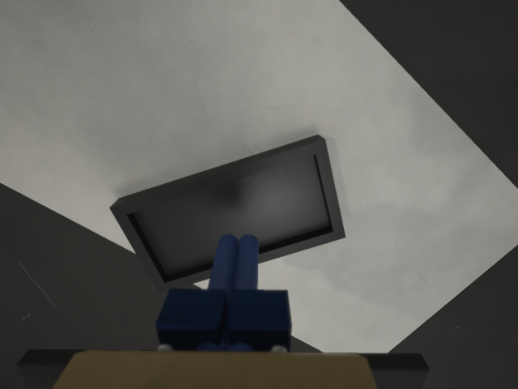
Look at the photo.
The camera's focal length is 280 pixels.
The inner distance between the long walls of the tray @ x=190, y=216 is 2.2 in.
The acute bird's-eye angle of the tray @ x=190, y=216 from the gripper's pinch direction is 17 degrees.
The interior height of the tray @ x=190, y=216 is 0.3 in.
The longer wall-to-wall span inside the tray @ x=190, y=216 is 4.8 in.
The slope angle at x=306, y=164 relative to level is 0 degrees.
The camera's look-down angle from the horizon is 67 degrees.
